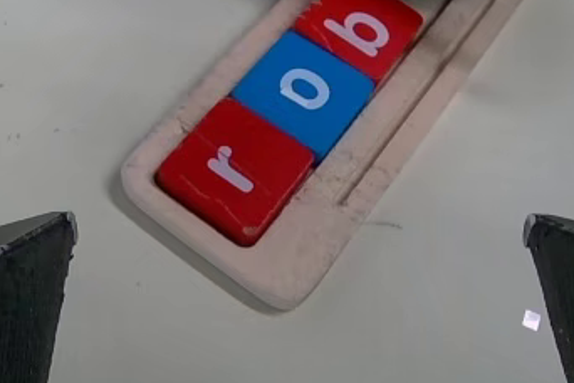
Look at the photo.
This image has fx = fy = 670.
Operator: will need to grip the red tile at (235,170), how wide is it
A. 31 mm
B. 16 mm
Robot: A. 31 mm
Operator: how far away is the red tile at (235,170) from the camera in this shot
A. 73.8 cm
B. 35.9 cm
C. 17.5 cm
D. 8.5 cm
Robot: C. 17.5 cm
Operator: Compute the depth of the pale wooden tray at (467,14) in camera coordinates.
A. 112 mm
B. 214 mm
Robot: B. 214 mm
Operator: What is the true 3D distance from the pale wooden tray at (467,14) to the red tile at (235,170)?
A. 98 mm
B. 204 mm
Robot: A. 98 mm
